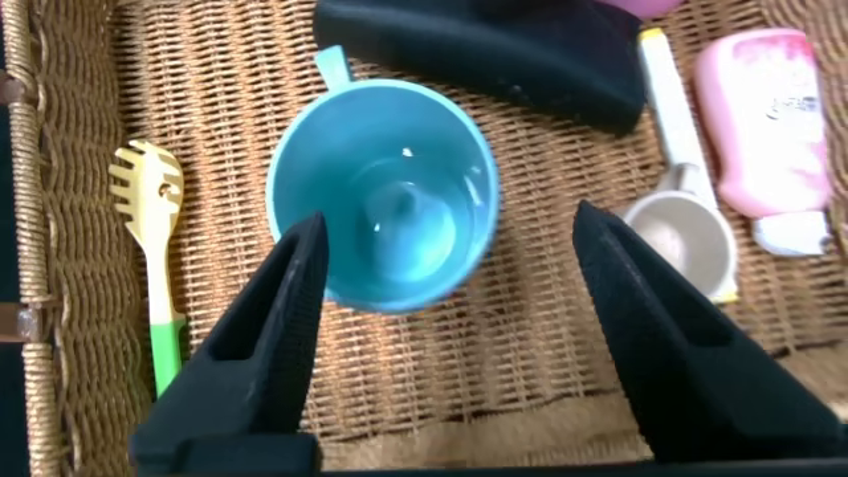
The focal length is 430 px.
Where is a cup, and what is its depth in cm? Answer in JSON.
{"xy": [384, 199], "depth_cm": 23.6}
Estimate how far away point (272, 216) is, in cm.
14.3
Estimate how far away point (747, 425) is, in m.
0.061
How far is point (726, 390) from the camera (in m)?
0.067
